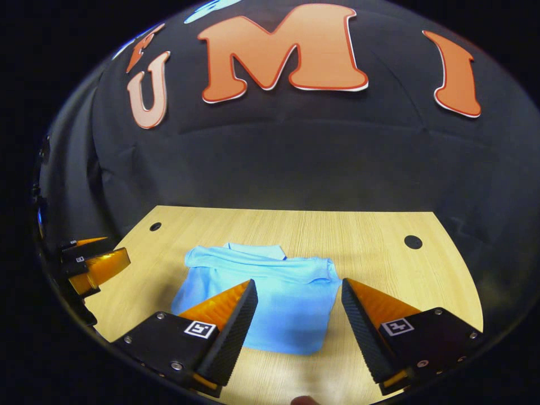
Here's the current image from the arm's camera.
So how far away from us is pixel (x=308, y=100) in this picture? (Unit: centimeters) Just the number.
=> 29.0
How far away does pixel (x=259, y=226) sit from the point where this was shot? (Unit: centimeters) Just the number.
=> 49.0
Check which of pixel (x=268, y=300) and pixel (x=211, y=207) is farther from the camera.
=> pixel (x=211, y=207)
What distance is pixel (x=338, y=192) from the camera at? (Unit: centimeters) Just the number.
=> 43.8
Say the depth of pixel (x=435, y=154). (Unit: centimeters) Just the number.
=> 26.9
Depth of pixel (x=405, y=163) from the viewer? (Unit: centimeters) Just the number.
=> 32.0
